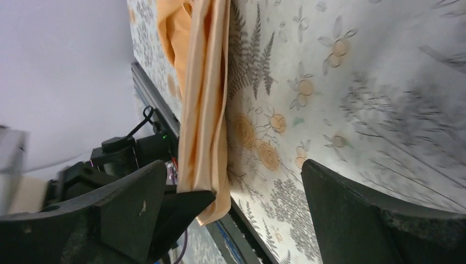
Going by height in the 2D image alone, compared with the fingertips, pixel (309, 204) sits lower.
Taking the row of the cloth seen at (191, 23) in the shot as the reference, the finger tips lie below it.
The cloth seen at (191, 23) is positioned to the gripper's left.
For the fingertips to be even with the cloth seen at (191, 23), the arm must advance 123 millimetres.
